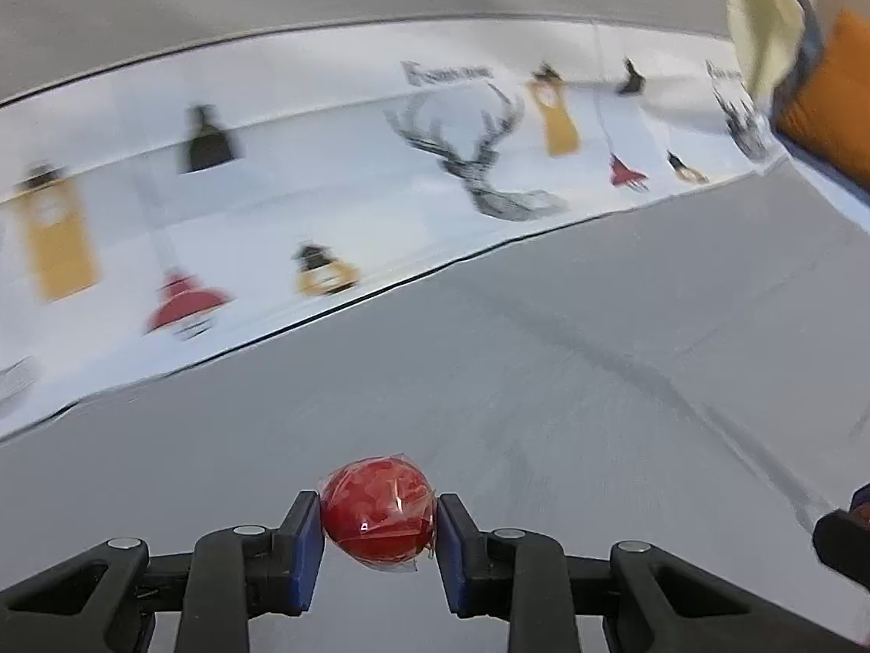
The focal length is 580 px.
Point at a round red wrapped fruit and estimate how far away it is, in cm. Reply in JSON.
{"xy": [375, 521], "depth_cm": 13.2}
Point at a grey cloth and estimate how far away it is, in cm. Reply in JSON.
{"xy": [554, 394], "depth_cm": 44.3}
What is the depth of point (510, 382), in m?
0.453
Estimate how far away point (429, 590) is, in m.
0.327
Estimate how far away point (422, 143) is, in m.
0.606
